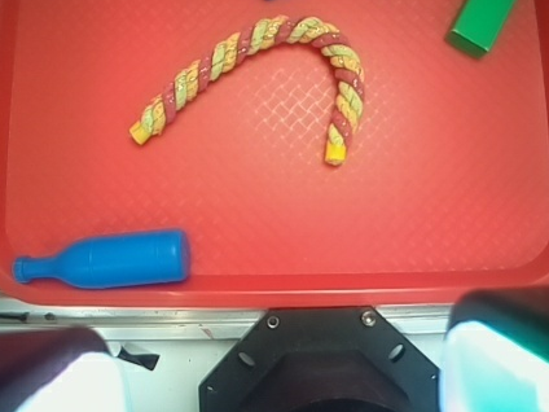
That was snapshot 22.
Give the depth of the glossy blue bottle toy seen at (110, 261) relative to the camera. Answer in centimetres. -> 25.4 centimetres
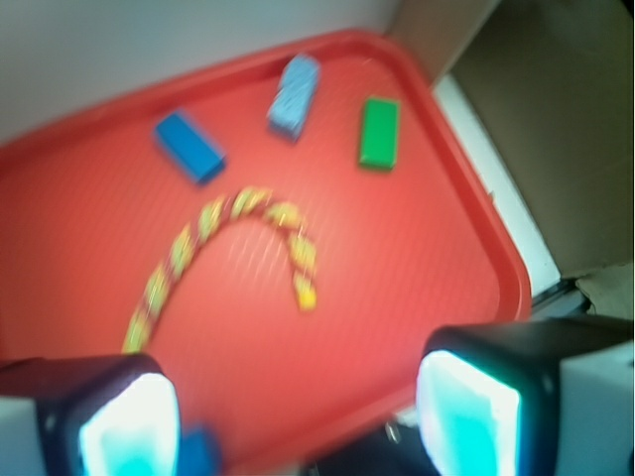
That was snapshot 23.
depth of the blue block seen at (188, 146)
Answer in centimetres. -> 25.8 centimetres
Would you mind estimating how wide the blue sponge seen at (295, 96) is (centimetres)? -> 2.8 centimetres
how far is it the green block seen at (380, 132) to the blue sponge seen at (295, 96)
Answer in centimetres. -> 7.6 centimetres
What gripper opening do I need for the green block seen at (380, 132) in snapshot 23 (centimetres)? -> 3.1 centimetres
